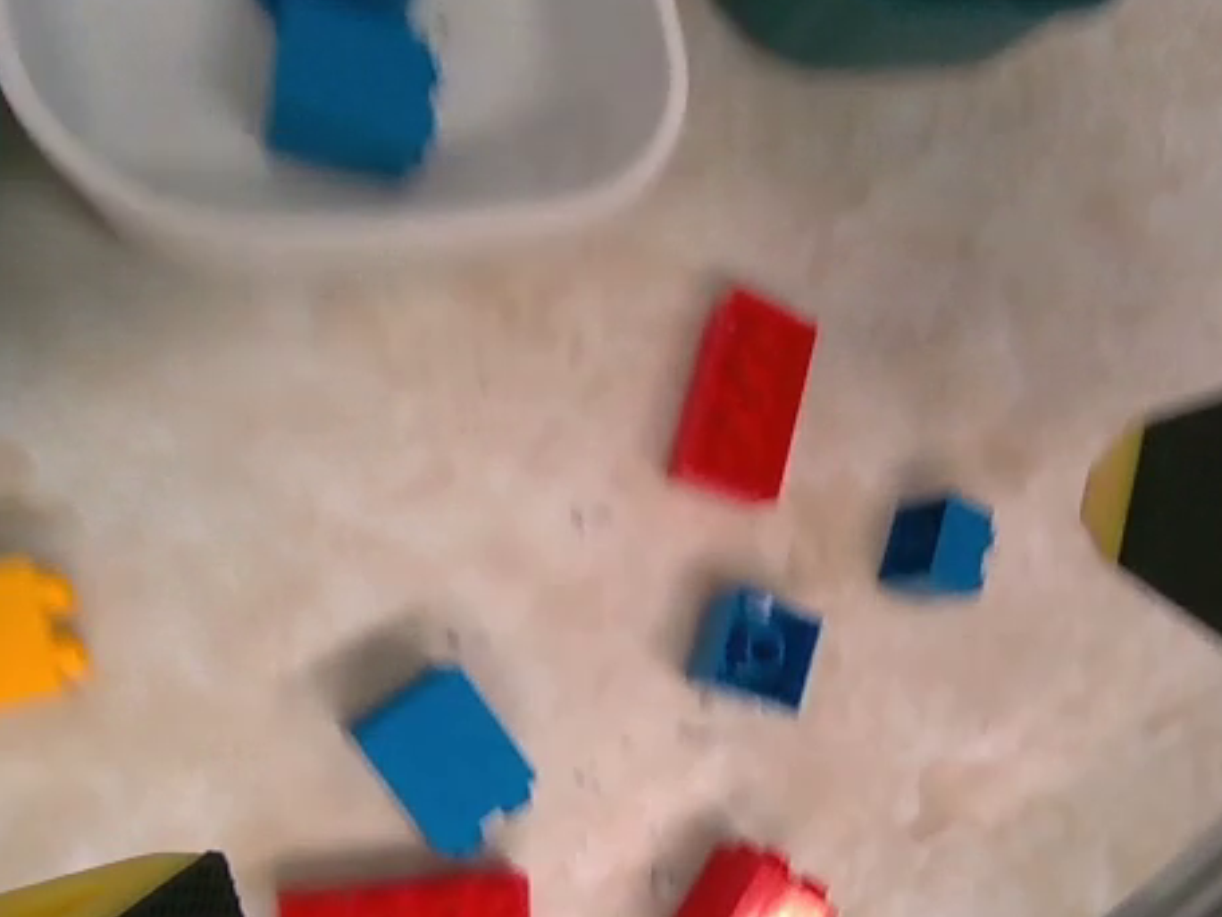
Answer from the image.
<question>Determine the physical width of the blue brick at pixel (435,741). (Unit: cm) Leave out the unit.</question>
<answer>3.0</answer>
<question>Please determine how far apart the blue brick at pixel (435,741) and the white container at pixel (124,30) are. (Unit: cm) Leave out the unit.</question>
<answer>21.0</answer>
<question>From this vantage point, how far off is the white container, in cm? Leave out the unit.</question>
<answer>28.3</answer>
